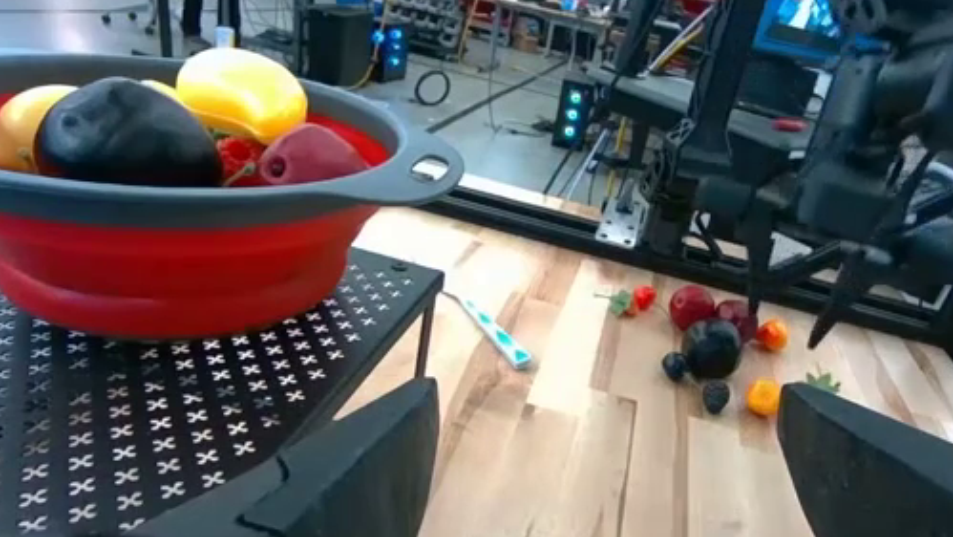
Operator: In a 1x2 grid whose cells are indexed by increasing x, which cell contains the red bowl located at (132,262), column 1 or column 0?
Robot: column 0
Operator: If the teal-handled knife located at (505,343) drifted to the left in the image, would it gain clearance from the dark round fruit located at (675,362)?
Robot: yes
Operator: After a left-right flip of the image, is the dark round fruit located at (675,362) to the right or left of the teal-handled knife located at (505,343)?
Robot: left
